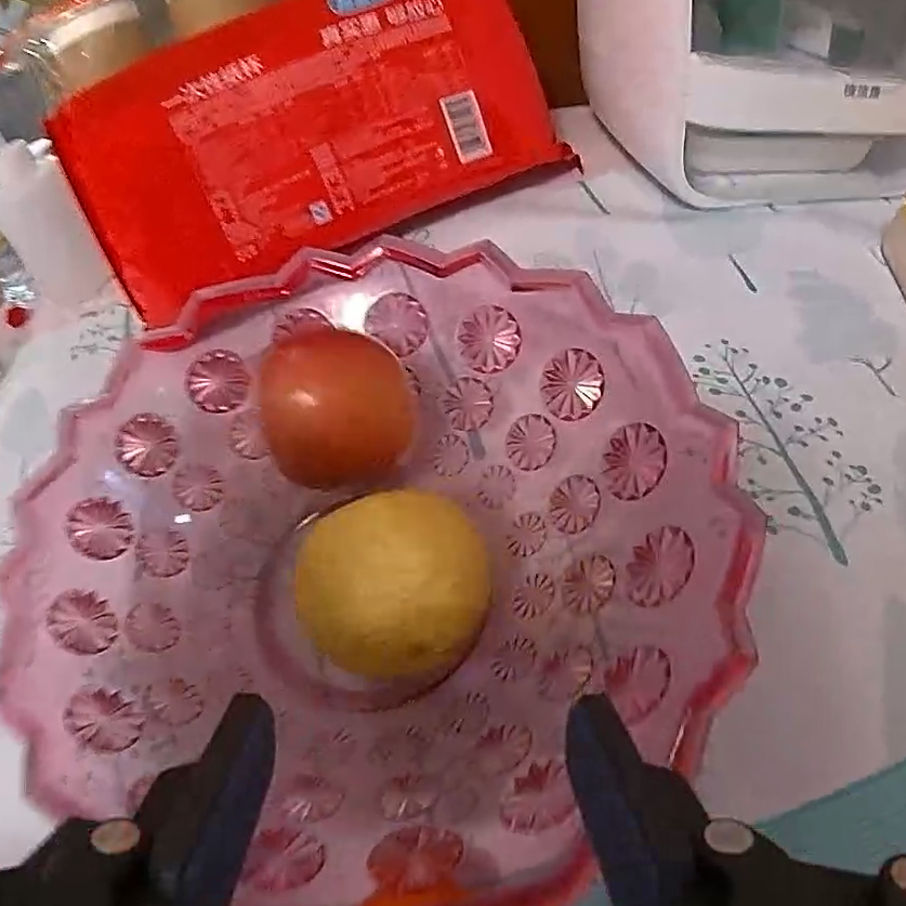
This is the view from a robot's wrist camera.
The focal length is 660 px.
Treated as a south-up map, would the yellow fruit at pixel (393,587) lie to the north of the red apple? -> yes
Suppose the image is a map with north at the top. Is the yellow fruit at pixel (393,587) north of the red apple? -> no
Which border of the frame, left or right, lies furthest from the pink dish at pixel (645,462)? -> left
